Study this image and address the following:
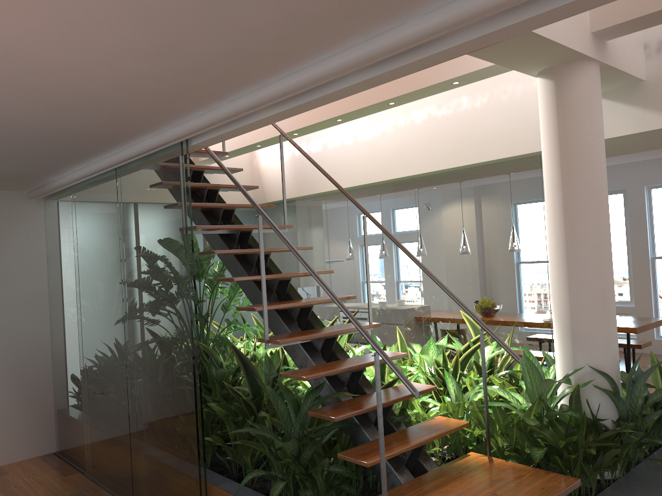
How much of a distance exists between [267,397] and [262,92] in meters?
2.11

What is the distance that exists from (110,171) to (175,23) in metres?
2.39

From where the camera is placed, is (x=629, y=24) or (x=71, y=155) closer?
(x=629, y=24)

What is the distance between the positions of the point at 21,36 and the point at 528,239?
357 centimetres

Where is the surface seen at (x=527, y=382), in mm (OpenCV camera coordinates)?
(1082, 741, 3150)

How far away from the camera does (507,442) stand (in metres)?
3.11

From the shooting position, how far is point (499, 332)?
453 centimetres

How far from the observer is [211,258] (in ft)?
17.2

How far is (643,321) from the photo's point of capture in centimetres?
621

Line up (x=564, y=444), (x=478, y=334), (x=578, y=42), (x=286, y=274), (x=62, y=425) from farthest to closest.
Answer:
(x=62, y=425), (x=478, y=334), (x=286, y=274), (x=578, y=42), (x=564, y=444)

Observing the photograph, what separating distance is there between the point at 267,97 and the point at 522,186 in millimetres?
2596

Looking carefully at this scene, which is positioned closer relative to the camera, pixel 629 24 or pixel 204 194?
pixel 629 24

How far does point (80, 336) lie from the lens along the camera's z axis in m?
4.47

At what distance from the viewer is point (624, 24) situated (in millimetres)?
2946

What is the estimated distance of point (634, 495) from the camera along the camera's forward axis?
9.04ft

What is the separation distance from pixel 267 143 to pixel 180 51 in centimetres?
342

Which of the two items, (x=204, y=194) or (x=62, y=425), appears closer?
(x=204, y=194)

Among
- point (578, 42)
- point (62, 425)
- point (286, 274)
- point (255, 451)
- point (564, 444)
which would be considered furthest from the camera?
point (62, 425)

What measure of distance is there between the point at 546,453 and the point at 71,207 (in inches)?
153

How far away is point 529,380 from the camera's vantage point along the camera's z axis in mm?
3158

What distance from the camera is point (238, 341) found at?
584 centimetres

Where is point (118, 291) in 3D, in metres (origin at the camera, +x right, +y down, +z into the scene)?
(-1.44, 0.30, 3.88)

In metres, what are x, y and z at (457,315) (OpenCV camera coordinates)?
(1.06, 0.57, 4.82)
